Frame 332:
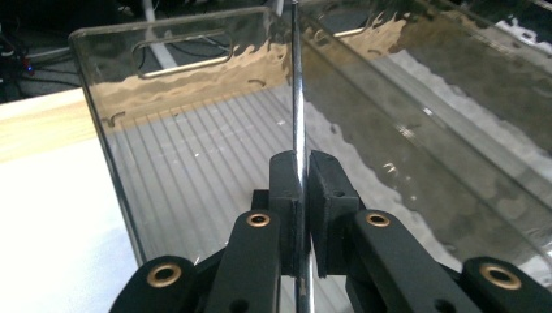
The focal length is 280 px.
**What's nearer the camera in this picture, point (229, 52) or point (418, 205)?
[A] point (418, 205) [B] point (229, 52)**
A

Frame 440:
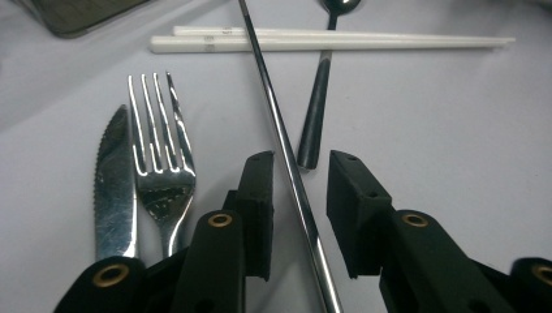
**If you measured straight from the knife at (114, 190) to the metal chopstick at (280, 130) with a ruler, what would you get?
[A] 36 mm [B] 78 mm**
B

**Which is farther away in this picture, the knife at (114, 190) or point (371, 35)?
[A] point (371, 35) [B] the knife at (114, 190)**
A

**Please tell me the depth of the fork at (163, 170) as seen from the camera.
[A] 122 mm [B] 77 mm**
A

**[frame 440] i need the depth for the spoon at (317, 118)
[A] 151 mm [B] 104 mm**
A

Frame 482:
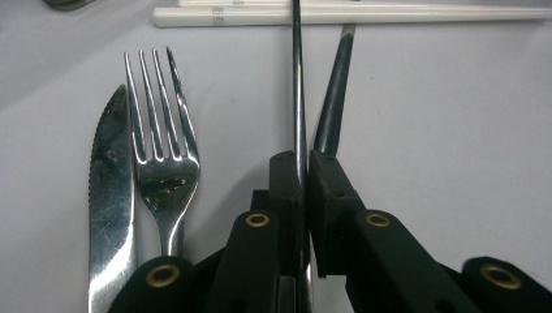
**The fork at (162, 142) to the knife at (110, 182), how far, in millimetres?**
23 mm

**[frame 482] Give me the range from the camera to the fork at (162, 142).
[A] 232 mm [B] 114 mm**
B

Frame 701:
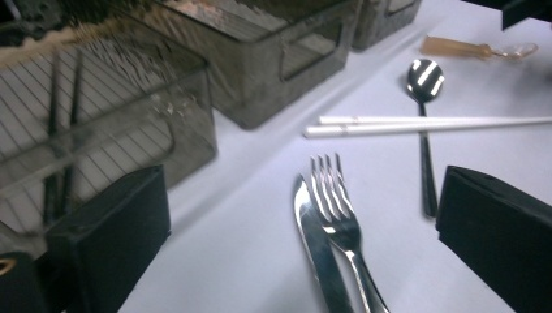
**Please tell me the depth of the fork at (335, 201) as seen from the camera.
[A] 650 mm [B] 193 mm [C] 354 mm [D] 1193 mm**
B

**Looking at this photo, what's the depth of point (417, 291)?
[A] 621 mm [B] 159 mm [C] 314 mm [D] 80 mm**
B

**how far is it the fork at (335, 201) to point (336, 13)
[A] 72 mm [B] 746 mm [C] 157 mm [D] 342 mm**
C

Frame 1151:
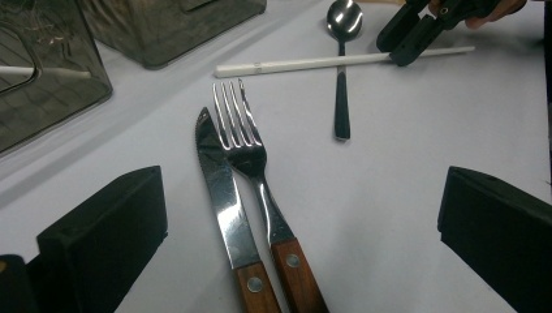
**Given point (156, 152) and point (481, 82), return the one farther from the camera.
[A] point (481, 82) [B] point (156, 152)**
A

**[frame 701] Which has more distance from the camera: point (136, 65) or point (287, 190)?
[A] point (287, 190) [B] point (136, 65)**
B

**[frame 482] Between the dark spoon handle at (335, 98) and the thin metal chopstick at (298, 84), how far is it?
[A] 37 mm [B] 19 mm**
B

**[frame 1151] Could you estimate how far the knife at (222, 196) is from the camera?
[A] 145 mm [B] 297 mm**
A

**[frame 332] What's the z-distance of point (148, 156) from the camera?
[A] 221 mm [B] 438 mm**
A

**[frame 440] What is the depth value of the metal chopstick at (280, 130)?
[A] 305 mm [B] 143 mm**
B

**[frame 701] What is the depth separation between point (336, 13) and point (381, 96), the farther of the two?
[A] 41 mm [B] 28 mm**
A

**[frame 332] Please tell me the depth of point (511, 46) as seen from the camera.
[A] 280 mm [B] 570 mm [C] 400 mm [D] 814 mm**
A

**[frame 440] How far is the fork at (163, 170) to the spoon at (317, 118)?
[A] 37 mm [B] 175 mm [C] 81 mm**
C

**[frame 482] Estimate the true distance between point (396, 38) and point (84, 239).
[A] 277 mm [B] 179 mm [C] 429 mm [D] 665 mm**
B

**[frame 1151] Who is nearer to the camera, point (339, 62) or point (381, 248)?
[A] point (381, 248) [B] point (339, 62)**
A

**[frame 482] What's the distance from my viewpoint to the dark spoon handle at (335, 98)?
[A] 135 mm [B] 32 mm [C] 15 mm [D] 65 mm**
A

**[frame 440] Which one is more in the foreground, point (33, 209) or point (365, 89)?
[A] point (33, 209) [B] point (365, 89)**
A

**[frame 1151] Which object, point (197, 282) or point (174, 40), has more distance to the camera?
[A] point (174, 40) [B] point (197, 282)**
A

